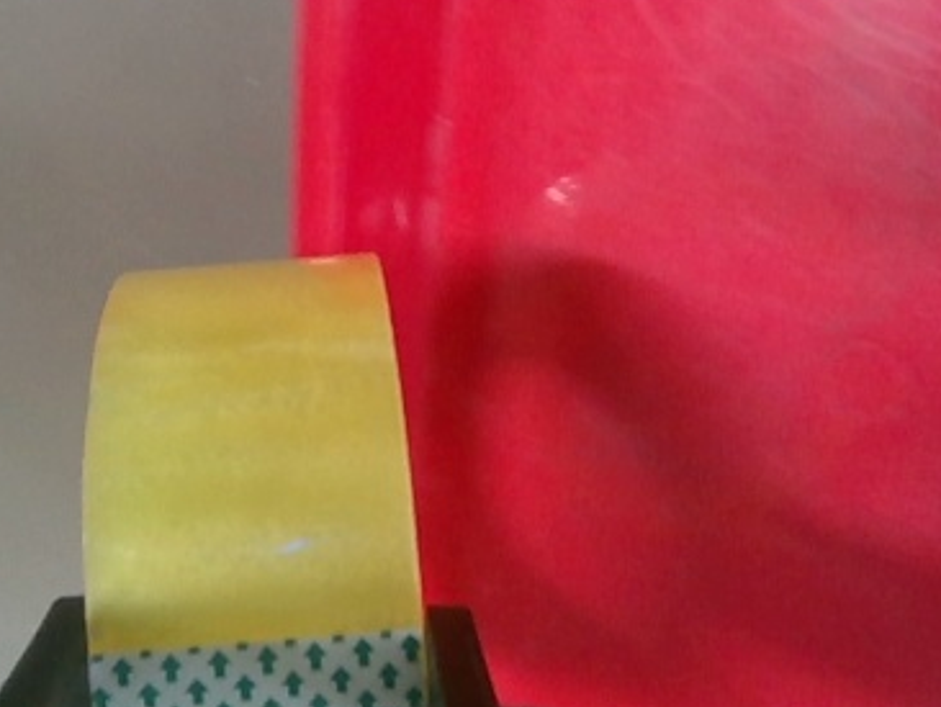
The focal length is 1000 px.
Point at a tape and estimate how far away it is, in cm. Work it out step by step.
Pixel: (258, 651)
Edge pixels: (84, 570), (415, 546)
Span in pixels = √((415 - 84)² + (570 - 546)²) = 332 px
Real span ≈ 4.7 cm
Distance = focal length × real span / span in pixels = 1000 × 4.7 / 332 = 14.2 cm
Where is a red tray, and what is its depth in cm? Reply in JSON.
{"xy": [726, 60], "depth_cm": 19.7}
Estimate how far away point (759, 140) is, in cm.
19.6
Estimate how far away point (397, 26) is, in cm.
23.8
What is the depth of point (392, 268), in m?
0.26
